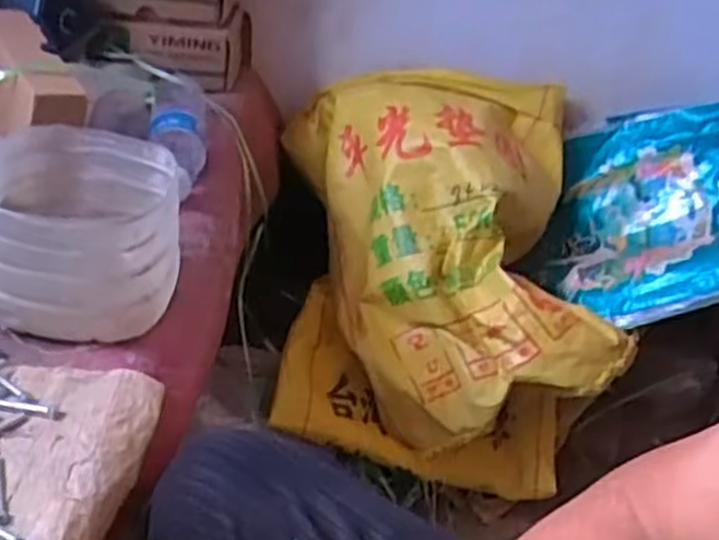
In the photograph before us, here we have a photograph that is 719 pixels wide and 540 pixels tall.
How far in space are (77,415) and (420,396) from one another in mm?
514

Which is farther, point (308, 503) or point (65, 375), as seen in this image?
point (65, 375)

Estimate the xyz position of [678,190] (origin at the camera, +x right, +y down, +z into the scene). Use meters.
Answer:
(0.391, -0.097, 1.072)

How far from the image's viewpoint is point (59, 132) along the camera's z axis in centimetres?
68.2

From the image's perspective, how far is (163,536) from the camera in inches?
19.91

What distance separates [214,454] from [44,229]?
0.676 ft

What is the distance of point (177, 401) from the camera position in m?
0.63

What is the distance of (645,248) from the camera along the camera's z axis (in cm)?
104.6

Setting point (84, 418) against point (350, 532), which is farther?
point (84, 418)

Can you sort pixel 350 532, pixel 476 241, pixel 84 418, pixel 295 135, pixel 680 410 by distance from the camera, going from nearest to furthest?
pixel 350 532 → pixel 84 418 → pixel 476 241 → pixel 295 135 → pixel 680 410

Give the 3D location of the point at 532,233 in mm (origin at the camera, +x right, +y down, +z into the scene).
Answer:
(227, -48, 1128)

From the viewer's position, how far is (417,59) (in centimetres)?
128.4

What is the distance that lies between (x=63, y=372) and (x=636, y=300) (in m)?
0.67

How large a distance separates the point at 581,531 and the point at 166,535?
0.839 ft

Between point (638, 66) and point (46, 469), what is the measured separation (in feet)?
3.73

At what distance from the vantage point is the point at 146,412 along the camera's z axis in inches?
23.44

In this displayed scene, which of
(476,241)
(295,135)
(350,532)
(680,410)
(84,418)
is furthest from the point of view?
(680,410)

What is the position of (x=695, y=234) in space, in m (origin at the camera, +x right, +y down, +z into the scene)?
(0.401, -0.042, 1.043)

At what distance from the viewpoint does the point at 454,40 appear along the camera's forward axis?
1.26 m

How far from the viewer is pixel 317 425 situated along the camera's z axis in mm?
999

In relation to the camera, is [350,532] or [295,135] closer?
[350,532]

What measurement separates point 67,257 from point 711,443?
1.418ft

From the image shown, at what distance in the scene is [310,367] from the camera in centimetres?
105.0
